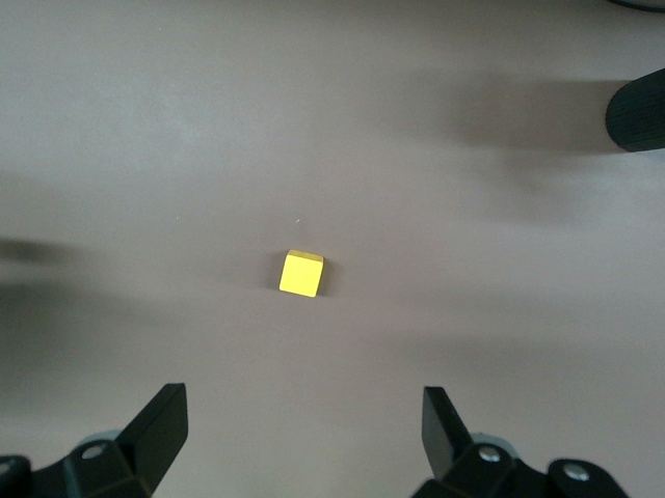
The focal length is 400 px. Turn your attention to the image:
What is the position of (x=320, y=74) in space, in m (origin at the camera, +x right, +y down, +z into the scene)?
(-0.020, -0.242, 0.549)

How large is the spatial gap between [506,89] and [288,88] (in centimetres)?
30.0

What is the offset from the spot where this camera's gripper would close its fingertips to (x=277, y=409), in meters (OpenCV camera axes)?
(-0.078, 0.186, 0.456)

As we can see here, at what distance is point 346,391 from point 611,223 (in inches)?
18.07

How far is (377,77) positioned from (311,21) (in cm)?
11.7

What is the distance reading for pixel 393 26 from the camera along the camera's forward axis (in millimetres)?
539

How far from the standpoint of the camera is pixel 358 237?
22.85 inches

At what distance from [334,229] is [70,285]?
0.404m

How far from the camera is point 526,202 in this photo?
570mm

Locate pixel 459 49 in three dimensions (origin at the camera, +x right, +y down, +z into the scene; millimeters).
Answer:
(169, -274, 542)

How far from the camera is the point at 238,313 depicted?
1.966 feet

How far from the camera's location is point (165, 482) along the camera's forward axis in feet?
2.102

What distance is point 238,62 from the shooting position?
549 mm

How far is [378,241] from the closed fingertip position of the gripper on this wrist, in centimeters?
43.0

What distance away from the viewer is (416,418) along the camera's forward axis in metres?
0.619

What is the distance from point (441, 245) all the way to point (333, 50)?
1.017 ft

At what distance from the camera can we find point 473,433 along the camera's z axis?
619mm

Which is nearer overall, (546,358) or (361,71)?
(361,71)

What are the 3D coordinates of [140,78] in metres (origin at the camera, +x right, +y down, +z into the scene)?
(-0.270, -0.240, 0.553)

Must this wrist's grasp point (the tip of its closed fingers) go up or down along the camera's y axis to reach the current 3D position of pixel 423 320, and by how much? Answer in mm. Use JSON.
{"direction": "down", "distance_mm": 43}

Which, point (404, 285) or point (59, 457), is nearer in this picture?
point (404, 285)

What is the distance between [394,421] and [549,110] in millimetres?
507

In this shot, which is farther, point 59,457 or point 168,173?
point 59,457

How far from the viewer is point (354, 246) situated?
0.582m

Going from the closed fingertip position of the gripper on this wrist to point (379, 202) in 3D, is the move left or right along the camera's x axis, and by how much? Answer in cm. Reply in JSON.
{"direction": "right", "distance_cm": 7.4}
